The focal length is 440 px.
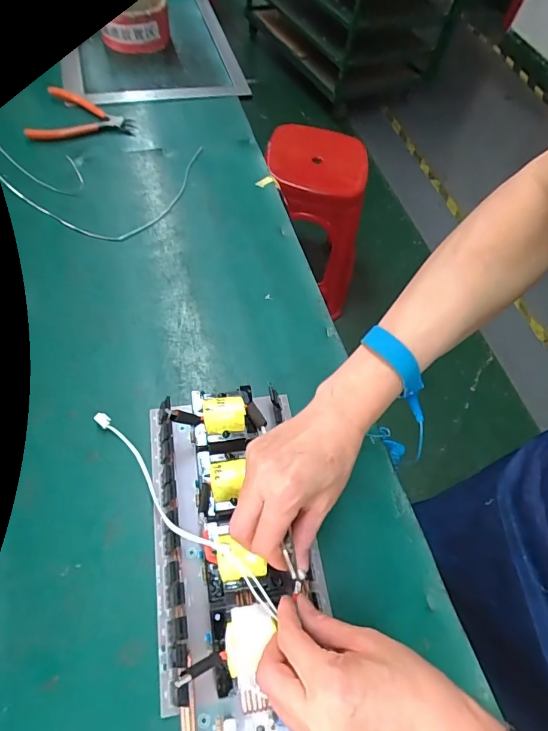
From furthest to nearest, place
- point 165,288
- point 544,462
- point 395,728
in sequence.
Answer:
point 165,288 → point 544,462 → point 395,728

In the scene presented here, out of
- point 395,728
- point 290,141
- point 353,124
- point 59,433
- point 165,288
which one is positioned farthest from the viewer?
point 353,124

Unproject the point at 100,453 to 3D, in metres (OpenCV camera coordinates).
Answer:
(-0.163, 0.082, 0.414)

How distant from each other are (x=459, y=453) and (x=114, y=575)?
1.201m

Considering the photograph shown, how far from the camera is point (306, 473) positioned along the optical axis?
0.307 metres

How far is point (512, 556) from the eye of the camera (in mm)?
483

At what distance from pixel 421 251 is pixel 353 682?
1752mm

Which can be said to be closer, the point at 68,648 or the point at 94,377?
the point at 68,648

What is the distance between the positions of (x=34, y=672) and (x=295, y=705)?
8.20 inches

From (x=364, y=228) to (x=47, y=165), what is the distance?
132.3 cm

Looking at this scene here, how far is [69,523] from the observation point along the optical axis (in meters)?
0.379

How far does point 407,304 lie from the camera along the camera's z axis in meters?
0.337

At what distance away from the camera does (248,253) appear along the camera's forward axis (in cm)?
56.6

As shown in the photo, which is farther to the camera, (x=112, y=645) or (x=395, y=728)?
(x=112, y=645)

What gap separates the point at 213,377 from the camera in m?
0.472

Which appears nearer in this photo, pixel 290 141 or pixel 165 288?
pixel 165 288

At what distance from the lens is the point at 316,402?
1.135 feet

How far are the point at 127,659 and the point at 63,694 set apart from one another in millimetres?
47

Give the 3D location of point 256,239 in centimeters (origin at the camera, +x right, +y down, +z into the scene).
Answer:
(-2.2, -16.5, 57.6)

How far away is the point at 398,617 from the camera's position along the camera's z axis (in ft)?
1.222

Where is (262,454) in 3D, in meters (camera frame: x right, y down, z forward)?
(-0.008, 0.064, 0.318)

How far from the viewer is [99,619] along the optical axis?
352 mm

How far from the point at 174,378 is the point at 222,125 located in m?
0.438
